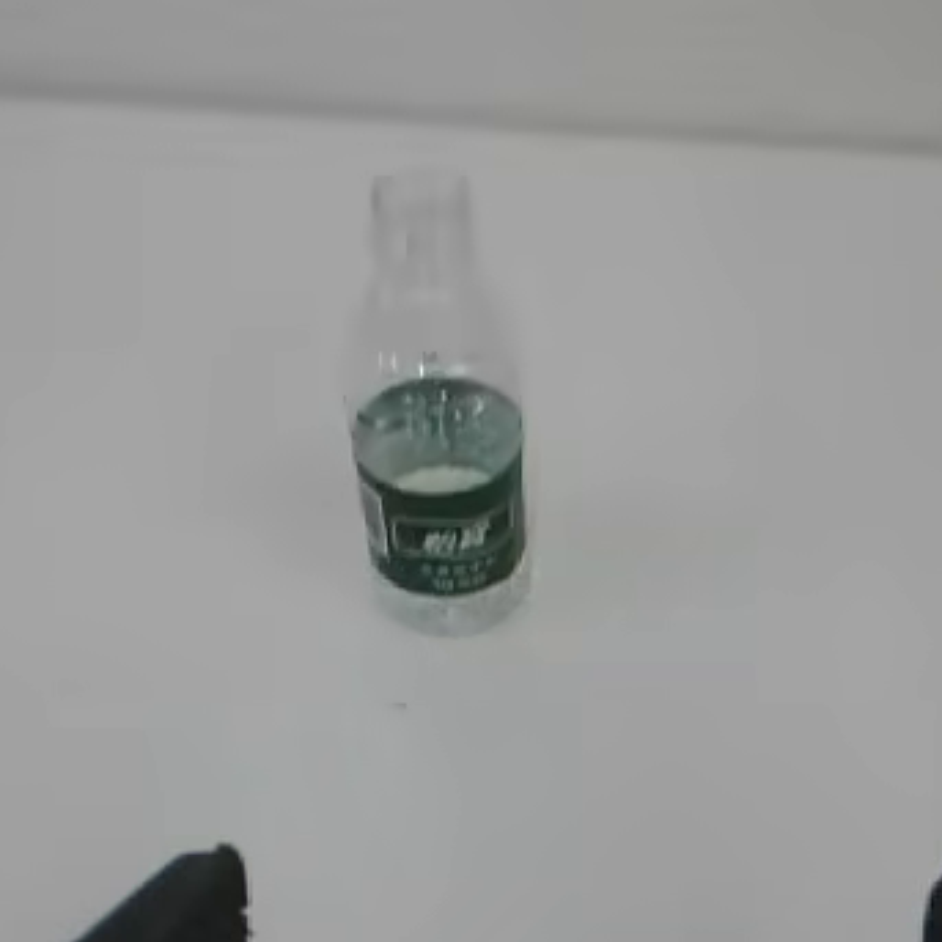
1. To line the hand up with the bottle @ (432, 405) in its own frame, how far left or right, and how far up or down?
left 4.0 cm / down 4.5 cm
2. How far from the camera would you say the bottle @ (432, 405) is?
around 43.0 cm
